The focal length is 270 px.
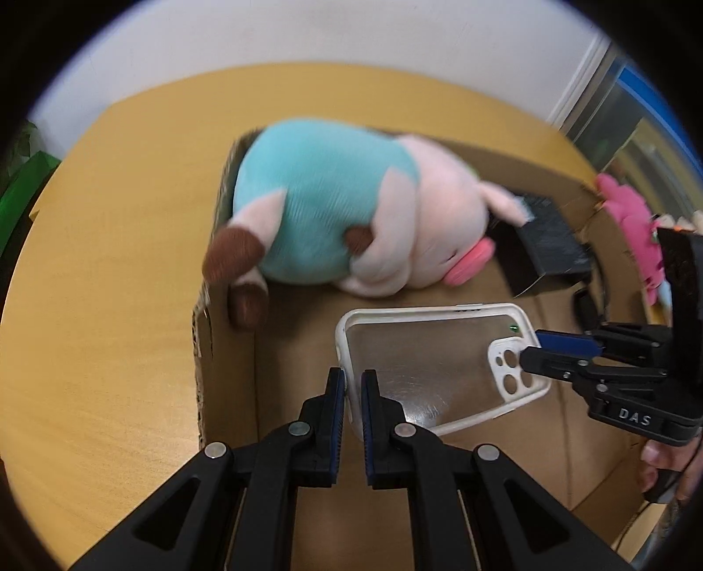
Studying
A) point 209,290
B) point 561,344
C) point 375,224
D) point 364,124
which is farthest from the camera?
point 364,124

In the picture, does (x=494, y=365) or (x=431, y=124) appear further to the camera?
(x=431, y=124)

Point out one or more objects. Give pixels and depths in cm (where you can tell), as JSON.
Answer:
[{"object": "open cardboard box", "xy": [229, 395], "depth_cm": 11.0}, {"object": "pink toy", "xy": [633, 215]}, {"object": "teal shirt", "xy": [330, 207], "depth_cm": 11.6}, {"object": "black carton", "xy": [549, 237], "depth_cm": 19.7}, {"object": "yellow table", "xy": [110, 308]}, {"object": "white-rimmed clear phone case", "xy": [422, 365]}]

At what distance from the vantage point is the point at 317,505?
5.26 inches

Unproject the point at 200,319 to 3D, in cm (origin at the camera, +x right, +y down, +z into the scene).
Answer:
(-5.8, 0.6, 9.2)

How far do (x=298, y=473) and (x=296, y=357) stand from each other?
4.25 inches

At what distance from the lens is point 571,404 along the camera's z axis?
0.605 ft

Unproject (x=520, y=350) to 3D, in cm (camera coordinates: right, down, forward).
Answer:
(12.5, 3.4, 17.2)

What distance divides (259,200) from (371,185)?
5.1cm

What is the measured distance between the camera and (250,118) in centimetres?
28.1

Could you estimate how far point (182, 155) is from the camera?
23.8cm

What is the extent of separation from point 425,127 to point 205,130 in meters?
0.311

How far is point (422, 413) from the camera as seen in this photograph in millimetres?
150

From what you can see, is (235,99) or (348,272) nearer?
(348,272)

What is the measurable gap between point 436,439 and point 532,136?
698 mm

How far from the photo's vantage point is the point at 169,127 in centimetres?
26.4

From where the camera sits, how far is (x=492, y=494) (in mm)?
48

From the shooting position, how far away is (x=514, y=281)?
0.211 m
